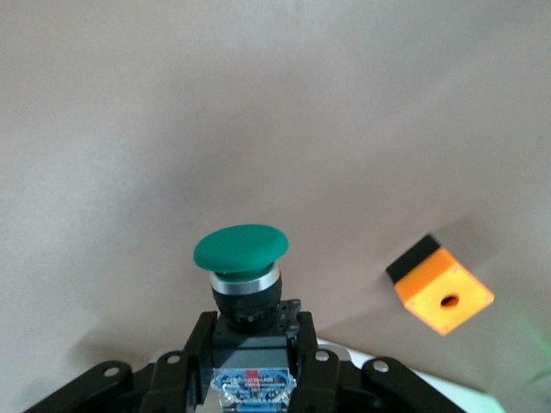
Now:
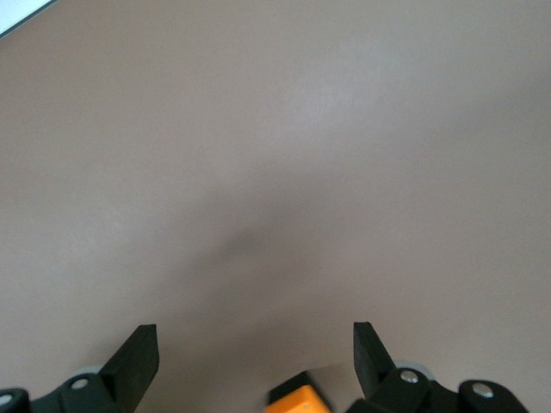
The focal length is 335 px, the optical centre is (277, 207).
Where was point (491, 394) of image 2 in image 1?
on the gripper
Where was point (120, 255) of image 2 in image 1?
[163, 150]
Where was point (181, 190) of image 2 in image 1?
[227, 22]
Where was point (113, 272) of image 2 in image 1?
[161, 176]
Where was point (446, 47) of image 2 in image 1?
out of view
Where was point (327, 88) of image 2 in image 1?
out of view
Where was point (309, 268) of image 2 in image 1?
[429, 98]
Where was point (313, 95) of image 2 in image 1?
out of view
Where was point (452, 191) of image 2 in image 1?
out of view
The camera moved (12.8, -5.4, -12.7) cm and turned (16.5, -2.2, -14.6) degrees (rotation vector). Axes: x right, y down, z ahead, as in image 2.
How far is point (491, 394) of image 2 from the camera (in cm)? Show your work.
In image 1: it moves with the camera, so can't triangulate
Estimated depth ≈ 9.2 cm
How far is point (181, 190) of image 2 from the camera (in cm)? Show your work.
In image 1: (227, 22)
Lens distortion: small
Corrected for the turn = (227, 22) rotated by (-16.5, 2.2, 14.6) degrees = (276, 129)
Parallax in x = 276 - 181 = 95 px
Pixels from centre = 276 - 277 = -1 px
Depth = (focal length · move right - pixels from centre · move ahead) / parallax = (335 · 12.8 - (-1) · (-12.7)) / 95 = (4288 - 12.7) / 95 = 4275.3 / 95 = 45.0 cm
